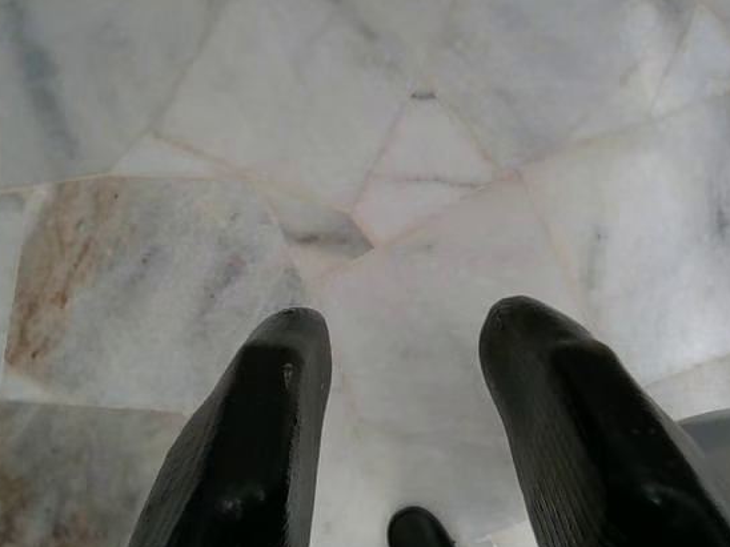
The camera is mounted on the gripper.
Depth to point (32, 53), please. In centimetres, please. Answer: 88.1
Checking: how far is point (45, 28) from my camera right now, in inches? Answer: 35.0
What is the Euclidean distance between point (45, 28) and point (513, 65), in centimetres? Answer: 75.2
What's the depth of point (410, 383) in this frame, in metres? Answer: 0.704
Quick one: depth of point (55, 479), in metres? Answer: 0.717
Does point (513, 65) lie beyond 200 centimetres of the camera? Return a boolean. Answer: False
